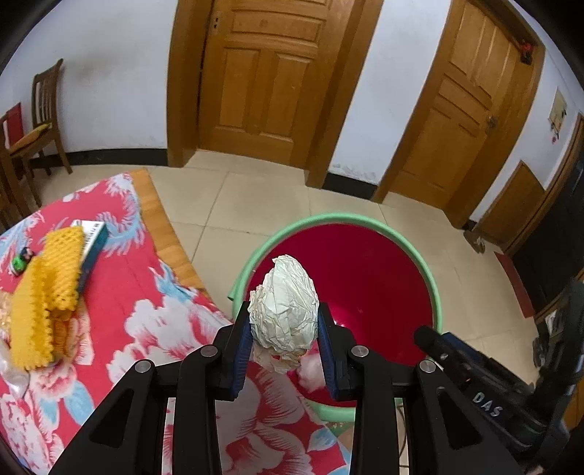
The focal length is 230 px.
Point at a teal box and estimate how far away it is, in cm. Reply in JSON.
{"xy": [93, 243], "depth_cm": 16.0}
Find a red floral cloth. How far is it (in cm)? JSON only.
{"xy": [120, 300], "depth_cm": 15.1}
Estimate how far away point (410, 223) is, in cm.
136.7
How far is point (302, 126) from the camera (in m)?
1.266
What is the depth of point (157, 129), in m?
1.046
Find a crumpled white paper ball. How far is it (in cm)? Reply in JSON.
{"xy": [285, 311], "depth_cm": 9.7}
